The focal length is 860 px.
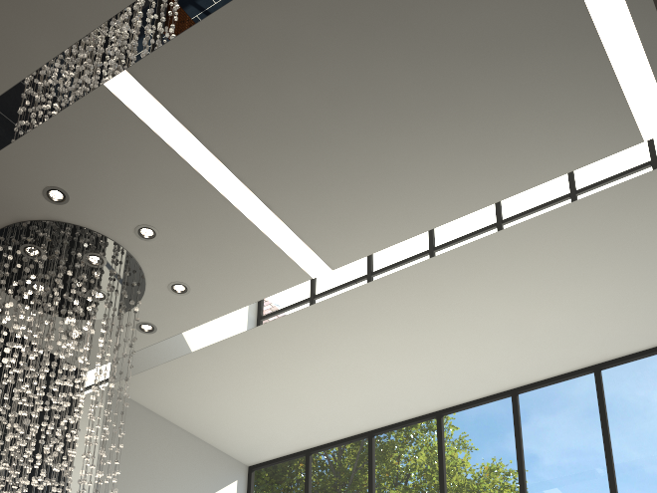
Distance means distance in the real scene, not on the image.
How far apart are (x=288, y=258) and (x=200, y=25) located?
2153mm

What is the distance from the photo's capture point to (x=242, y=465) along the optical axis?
33.5ft

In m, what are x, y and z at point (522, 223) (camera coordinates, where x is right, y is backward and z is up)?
(1.49, -6.88, 0.16)

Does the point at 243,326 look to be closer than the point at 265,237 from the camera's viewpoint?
No

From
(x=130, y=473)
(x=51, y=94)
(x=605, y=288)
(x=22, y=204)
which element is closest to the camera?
(x=51, y=94)

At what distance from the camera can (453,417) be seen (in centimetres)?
903

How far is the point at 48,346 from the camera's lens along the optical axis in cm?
678

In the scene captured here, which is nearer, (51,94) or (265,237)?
(51,94)

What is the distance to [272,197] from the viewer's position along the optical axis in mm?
6725

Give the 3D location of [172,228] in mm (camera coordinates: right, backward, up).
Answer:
(-1213, -7004, 121)

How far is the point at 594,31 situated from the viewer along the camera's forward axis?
5.60m

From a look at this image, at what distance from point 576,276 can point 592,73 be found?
205cm

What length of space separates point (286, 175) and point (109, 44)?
1466 millimetres

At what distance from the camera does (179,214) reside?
271 inches

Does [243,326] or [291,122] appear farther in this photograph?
[243,326]

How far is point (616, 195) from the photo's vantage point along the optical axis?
6637 mm

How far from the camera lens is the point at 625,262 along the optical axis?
7212 millimetres

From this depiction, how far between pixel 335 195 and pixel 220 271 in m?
1.32

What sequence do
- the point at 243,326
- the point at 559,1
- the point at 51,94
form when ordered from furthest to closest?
the point at 243,326 > the point at 51,94 > the point at 559,1

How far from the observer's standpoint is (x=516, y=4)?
5.48m

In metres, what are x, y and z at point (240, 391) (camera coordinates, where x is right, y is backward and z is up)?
(-0.92, -8.92, -1.48)

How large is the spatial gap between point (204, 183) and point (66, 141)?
3.20 feet

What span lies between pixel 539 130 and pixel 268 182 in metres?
1.93
